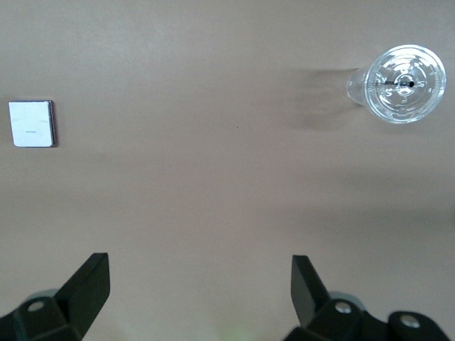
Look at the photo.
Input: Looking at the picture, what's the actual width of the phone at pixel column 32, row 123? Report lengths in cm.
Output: 8 cm
